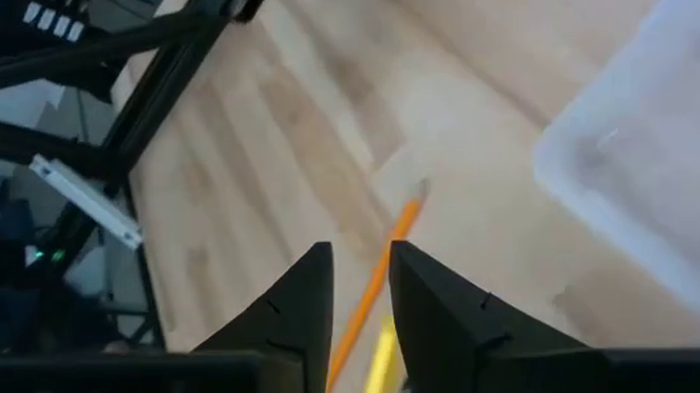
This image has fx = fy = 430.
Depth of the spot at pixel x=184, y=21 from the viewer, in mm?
450 millimetres.
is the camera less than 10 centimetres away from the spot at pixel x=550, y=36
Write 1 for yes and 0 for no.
0
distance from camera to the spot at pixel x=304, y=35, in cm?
37.7 centimetres.
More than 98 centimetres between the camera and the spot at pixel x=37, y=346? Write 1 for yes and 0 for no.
0
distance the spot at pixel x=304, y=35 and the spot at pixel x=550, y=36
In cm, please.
20.9 centimetres.
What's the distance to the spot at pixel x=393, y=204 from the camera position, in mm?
287 millimetres.
